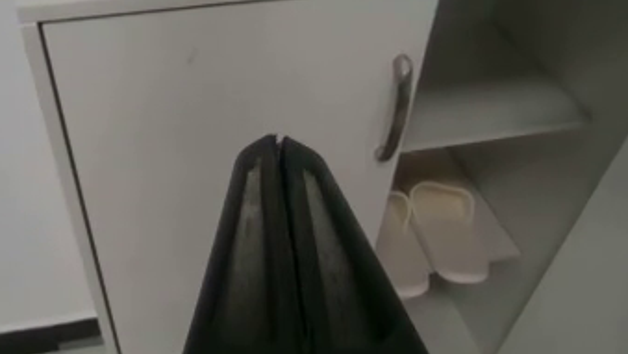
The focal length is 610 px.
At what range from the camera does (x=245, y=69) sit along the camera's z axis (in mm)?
382

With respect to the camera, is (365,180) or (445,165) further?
(445,165)

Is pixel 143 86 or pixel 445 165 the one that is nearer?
pixel 143 86

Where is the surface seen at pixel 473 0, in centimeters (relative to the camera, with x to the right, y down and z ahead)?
(19.9, -22.4, 80.7)

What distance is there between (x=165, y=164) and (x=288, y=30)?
0.406ft

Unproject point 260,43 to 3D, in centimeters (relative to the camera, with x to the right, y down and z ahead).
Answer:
(-3.4, -8.2, 37.3)

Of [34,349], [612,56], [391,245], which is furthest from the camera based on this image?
[34,349]

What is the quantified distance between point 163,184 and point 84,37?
0.131m

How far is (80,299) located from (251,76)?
2.326ft

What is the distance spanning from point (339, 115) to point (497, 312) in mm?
577

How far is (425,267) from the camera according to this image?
78.2cm

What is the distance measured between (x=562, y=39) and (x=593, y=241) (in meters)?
0.223

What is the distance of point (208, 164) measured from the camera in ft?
1.396

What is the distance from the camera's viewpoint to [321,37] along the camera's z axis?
1.270 feet

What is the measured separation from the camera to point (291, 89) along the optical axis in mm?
408

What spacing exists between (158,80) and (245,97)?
0.061 meters

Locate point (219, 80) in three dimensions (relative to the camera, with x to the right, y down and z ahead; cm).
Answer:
(-6.0, -6.1, 38.0)

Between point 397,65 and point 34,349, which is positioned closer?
point 397,65

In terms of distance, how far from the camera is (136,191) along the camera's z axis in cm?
41.8

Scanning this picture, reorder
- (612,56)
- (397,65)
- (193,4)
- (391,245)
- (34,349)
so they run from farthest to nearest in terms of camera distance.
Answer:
(34,349) > (391,245) > (612,56) > (397,65) > (193,4)

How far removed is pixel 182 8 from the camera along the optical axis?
13.33 inches

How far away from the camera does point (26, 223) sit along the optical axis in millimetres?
808

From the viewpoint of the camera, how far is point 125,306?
0.507 meters
